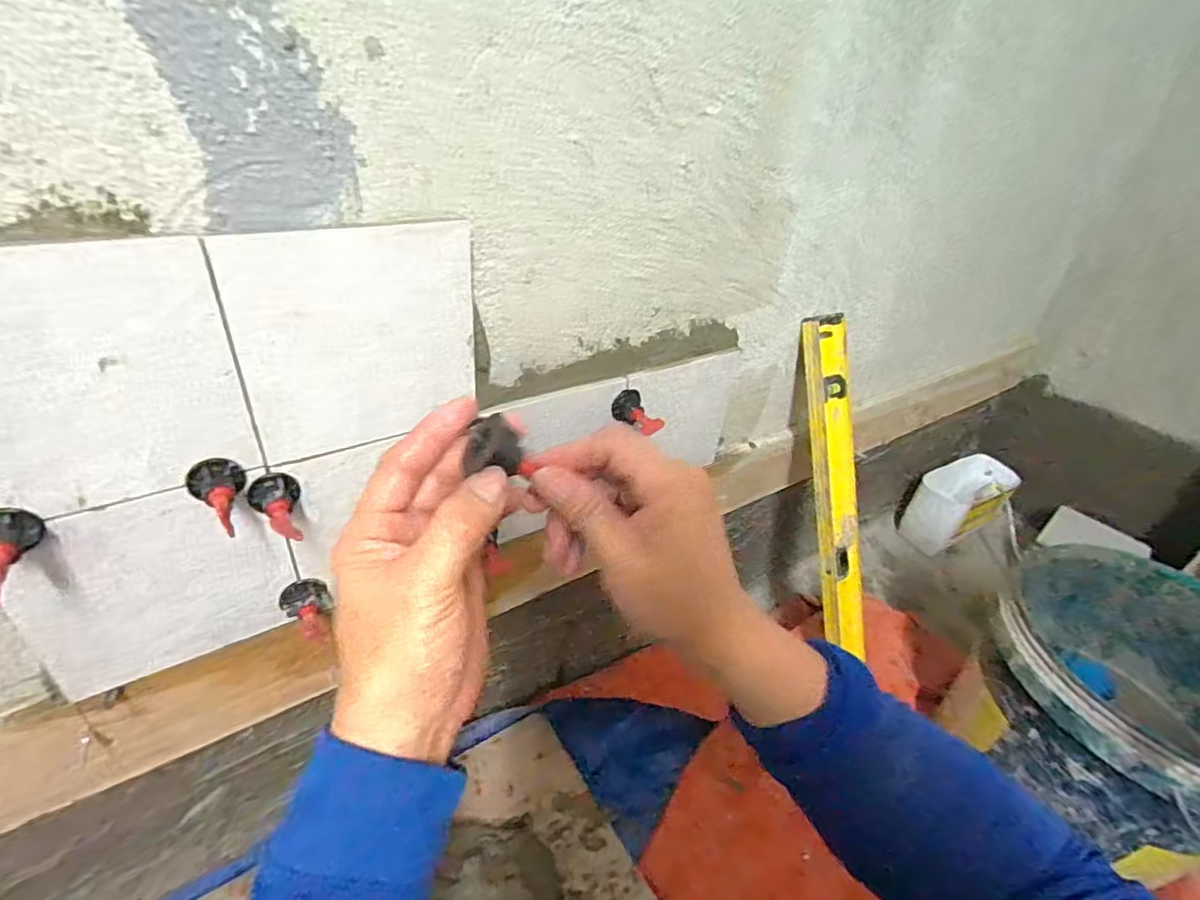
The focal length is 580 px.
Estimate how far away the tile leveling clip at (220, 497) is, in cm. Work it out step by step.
Endpoints: (228, 458), (228, 536)
Actual size ≈ 4.7 cm
Size in pixels = 536 - 458 = 78 px
Distance from the camera = focal length × actual size / size in pixels = 580 × 4.7 / 78 = 34.9 cm
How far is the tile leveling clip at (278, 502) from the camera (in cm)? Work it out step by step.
Endpoints: (287, 474), (287, 540)
Actual size ≈ 4.3 cm
Size in pixels = 540 - 474 = 66 px
Distance from the camera = focal length × actual size / size in pixels = 580 × 4.3 / 66 = 37.8 cm
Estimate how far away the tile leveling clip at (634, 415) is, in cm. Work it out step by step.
Endpoints: (618, 394), (653, 435)
Actual size ≈ 5.0 cm
Size in pixels = √((653 - 618)² + (435 - 394)²) = 54 px
Distance from the camera = focal length × actual size / size in pixels = 580 × 5.0 / 54 = 53.7 cm
